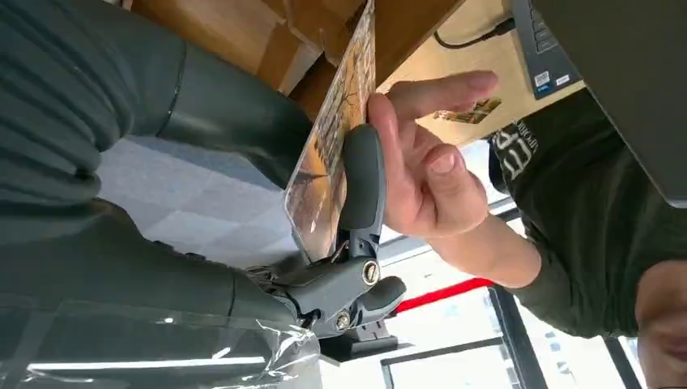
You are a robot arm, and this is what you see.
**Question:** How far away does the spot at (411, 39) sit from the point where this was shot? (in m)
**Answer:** 0.181

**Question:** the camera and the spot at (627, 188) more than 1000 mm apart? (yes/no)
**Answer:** no

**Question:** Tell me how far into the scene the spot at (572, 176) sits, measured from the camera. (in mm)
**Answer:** 632

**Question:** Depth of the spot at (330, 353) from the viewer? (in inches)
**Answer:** 43.0

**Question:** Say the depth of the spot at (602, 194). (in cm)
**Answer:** 57.8

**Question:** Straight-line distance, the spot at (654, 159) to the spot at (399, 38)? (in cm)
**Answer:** 13.4

